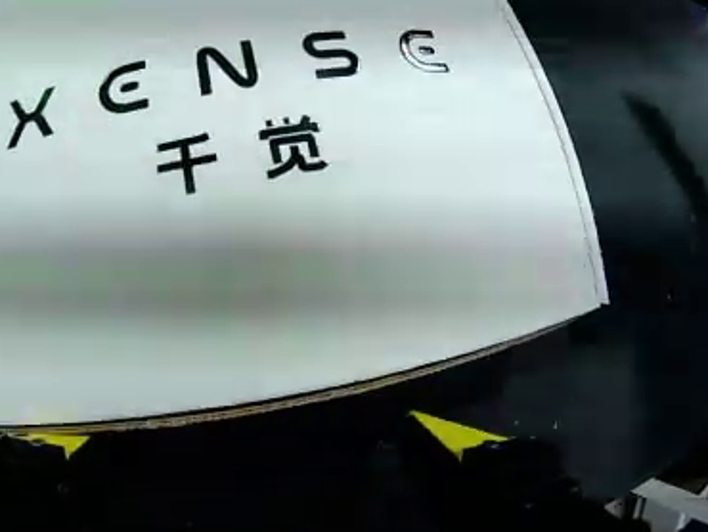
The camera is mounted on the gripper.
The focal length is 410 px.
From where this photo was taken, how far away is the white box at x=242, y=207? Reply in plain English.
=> Estimated at 8.5 cm.
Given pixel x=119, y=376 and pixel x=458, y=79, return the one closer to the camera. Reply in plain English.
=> Pixel x=119, y=376 sits closer.
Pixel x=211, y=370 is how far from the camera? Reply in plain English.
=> I'd say 8.0 cm.
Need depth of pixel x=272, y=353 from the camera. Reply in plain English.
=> Roughly 8.4 cm.
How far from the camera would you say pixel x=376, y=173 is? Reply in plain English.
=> The depth is 9.3 cm.
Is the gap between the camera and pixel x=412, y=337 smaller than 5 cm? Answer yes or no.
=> No.
